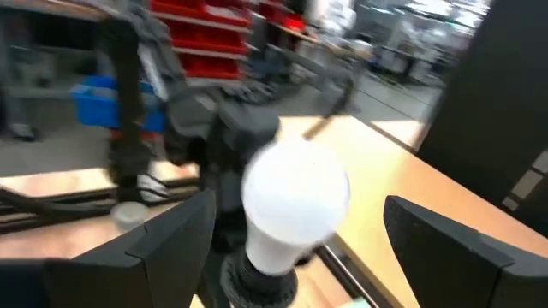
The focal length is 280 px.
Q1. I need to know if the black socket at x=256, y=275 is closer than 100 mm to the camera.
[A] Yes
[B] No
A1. B

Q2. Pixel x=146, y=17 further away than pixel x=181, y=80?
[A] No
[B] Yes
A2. B

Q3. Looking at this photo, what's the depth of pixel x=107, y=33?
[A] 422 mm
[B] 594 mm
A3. A

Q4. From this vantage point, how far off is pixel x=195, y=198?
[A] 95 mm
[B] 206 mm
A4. A

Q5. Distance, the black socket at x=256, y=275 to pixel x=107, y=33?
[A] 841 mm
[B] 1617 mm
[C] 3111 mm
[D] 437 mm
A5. D

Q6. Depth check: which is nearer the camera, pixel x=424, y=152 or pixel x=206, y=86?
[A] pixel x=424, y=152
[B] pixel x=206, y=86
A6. B

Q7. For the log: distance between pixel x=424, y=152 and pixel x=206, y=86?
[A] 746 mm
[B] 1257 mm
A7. B

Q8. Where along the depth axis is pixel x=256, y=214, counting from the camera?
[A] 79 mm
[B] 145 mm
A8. B

